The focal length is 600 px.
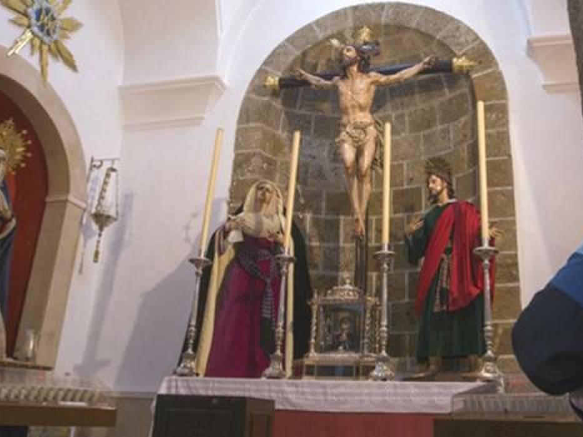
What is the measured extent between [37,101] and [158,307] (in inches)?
66.0

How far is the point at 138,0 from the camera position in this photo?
509 cm

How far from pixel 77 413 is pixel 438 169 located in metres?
2.78

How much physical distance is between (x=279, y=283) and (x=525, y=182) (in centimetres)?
178

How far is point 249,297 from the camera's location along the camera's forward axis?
12.1 ft

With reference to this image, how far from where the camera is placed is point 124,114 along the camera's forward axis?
5147mm

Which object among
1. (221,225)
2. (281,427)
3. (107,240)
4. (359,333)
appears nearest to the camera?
(281,427)

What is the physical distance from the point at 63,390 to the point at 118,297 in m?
2.84

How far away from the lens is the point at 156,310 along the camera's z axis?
14.8 feet

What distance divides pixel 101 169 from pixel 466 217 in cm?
287

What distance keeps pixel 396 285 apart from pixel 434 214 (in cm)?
89

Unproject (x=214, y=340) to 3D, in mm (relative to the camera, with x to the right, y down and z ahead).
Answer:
(-457, 726, 3599)

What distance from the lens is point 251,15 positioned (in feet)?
17.6

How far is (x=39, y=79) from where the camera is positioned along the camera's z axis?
166 inches

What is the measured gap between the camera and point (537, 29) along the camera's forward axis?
4.19m

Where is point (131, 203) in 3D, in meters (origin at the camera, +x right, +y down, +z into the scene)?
(-1.28, -0.12, 4.86)

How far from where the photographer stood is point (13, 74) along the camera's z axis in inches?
158

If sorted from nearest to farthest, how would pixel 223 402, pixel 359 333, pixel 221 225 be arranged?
pixel 223 402, pixel 359 333, pixel 221 225

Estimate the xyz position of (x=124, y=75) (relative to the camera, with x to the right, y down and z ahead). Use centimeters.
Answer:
(-142, -122, 517)

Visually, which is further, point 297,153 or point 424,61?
point 424,61

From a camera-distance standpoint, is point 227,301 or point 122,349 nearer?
point 227,301

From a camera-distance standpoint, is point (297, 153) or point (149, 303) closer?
point (297, 153)

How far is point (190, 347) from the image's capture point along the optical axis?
3.09 metres
